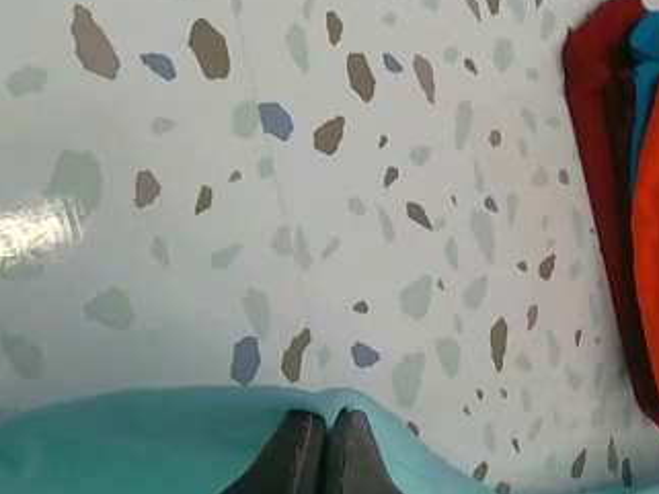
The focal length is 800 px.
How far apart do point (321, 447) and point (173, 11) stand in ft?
0.563

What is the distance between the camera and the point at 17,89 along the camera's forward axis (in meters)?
0.211

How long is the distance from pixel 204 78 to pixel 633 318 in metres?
0.304

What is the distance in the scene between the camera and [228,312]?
25.4cm

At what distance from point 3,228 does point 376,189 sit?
0.476 feet

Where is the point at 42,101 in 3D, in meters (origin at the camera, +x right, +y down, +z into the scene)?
(-0.075, -0.038, 0.216)

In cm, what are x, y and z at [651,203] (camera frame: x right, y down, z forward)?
(17.2, -2.3, 41.9)

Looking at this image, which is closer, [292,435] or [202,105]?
[292,435]

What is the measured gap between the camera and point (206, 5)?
0.845 feet

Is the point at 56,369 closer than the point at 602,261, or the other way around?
the point at 56,369

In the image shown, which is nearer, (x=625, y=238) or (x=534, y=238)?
(x=534, y=238)

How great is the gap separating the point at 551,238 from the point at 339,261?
0.513 ft

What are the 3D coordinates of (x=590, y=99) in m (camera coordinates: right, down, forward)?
(0.140, -0.079, 0.426)

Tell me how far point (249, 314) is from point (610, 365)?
0.867ft

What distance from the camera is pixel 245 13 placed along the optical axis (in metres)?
0.269

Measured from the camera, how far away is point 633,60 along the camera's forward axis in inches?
17.38

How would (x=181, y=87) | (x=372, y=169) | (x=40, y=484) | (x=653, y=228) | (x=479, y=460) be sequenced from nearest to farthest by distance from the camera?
(x=40, y=484) → (x=181, y=87) → (x=372, y=169) → (x=479, y=460) → (x=653, y=228)

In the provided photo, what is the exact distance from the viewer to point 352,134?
302 mm

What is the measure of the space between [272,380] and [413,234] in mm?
93

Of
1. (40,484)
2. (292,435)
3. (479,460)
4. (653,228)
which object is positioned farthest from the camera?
(653,228)

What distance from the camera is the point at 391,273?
31.2 cm

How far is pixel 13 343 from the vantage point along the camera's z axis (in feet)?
0.672

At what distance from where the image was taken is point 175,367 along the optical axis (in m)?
0.238
